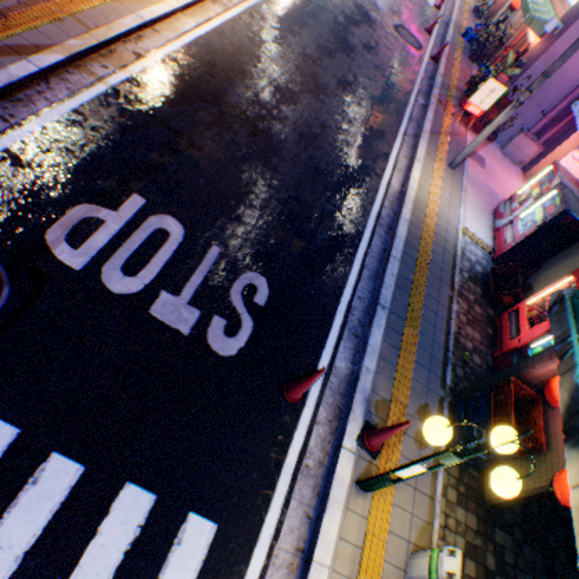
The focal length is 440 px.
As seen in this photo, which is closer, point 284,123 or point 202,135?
point 202,135

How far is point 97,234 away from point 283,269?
2.73 metres

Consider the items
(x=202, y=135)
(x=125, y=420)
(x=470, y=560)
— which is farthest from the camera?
(x=202, y=135)

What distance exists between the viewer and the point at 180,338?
5.82m

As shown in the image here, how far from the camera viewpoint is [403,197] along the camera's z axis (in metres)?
10.2

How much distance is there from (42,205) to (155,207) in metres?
1.42

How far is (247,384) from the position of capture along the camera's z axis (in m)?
5.92

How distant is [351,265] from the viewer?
8201 millimetres

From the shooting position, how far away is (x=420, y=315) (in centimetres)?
808

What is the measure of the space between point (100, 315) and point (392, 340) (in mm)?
4434

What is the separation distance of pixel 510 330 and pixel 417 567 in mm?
5042

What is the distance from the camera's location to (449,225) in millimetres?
10454

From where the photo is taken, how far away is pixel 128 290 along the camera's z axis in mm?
5834

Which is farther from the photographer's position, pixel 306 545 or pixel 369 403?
pixel 369 403

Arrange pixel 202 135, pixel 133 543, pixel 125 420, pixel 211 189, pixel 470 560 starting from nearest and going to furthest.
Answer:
pixel 133 543 < pixel 125 420 < pixel 470 560 < pixel 211 189 < pixel 202 135

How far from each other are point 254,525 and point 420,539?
2285 mm

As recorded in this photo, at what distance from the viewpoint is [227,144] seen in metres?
8.27

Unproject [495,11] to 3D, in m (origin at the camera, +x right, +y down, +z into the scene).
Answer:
(11.79, -15.85, 24.15)

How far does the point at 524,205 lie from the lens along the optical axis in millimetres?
10693

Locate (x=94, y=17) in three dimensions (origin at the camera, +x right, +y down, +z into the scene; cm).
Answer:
(-328, -467, 796)

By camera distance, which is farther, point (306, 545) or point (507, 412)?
point (507, 412)

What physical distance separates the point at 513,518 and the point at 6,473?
6.77 meters

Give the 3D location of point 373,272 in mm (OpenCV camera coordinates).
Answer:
(1642, -334, 8389)
